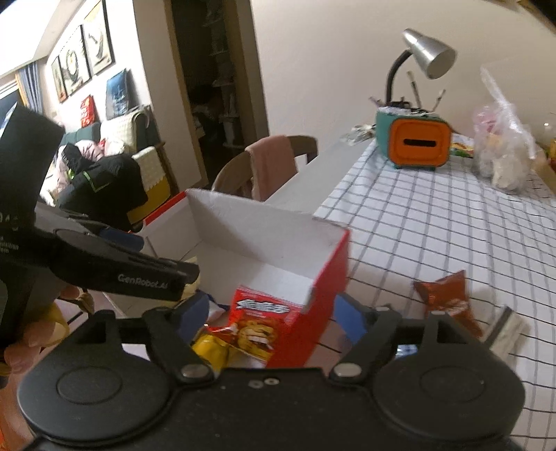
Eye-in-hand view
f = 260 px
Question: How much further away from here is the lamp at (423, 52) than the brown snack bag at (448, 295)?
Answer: 0.240 m

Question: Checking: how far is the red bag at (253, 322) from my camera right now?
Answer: 0.270 m

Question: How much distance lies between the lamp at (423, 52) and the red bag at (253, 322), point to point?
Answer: 0.795 m

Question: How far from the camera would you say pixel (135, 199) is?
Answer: 1.533 m

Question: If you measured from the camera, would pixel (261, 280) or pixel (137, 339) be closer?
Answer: Pixel (137, 339)

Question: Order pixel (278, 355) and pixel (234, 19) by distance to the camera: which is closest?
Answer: Pixel (278, 355)

